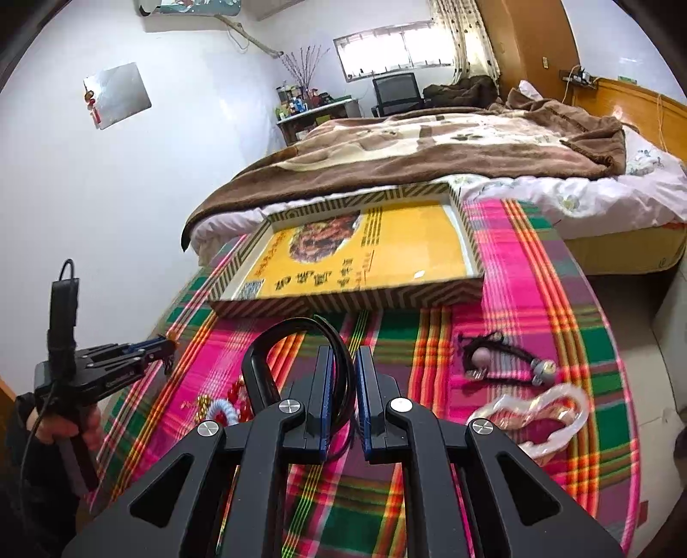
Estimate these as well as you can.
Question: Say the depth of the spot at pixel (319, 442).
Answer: Around 6.3 cm.

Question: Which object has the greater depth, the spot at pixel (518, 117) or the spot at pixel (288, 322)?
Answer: The spot at pixel (518, 117).

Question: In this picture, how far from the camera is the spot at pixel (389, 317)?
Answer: Around 25.4 cm.

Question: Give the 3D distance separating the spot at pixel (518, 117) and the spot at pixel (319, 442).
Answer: Around 177.1 cm.

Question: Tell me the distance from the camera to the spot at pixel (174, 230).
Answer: Around 132.3 cm.

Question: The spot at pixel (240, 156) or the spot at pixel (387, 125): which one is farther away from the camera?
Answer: The spot at pixel (240, 156).

